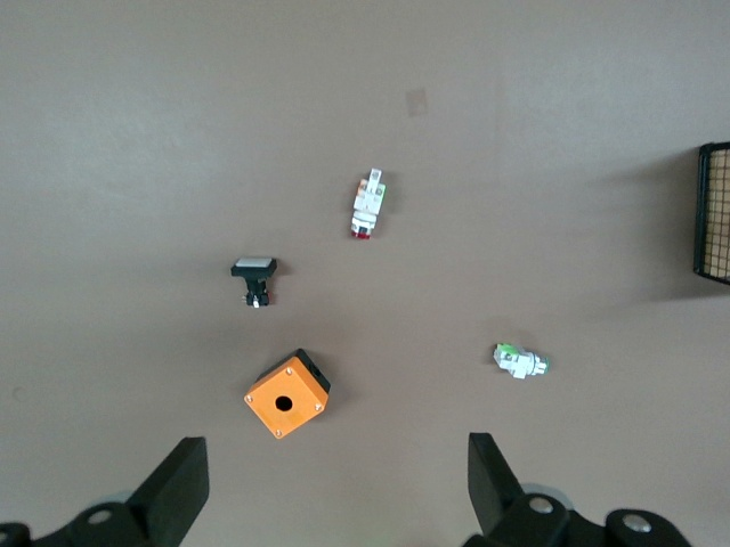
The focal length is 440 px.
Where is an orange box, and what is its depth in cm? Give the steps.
Pixel: (290, 393)
Edge pixels: (259, 419), (320, 371)
Apparent size = sqrt((320 - 259)**2 + (419 - 371)**2) = 78 px
True size ~ 9.8 cm
Depth = focal length * true size / apparent size = 440 * 9.8 / 78 = 55.3 cm
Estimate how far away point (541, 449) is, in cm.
61.6
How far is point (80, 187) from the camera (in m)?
0.565
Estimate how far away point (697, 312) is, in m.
0.561
